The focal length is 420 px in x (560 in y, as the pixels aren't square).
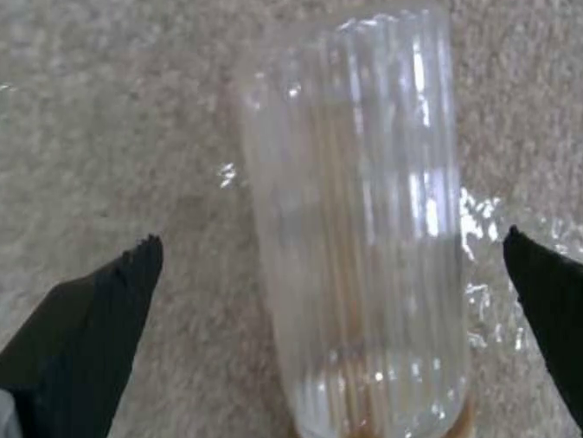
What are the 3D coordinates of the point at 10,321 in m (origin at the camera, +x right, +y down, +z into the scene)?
(-0.084, 0.023, 0.127)

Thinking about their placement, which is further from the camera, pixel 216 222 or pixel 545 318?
pixel 216 222

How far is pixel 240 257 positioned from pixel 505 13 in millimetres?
107

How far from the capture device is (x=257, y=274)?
0.137 meters

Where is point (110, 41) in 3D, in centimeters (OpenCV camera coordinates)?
(-5.2, -3.8, 12.5)

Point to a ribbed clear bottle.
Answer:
(366, 269)

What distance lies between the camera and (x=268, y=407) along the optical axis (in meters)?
0.143

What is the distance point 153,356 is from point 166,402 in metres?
0.013

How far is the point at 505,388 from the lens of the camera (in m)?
0.158

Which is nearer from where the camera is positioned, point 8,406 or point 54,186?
point 8,406

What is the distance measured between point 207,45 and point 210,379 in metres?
0.080

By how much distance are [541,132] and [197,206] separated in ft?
0.393

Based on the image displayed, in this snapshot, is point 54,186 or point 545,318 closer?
point 545,318

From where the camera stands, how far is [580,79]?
0.482 ft

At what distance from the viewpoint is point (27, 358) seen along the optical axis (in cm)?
7.5

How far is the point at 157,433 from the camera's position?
13.9 centimetres

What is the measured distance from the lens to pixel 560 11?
5.69 inches

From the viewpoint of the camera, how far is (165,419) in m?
0.138
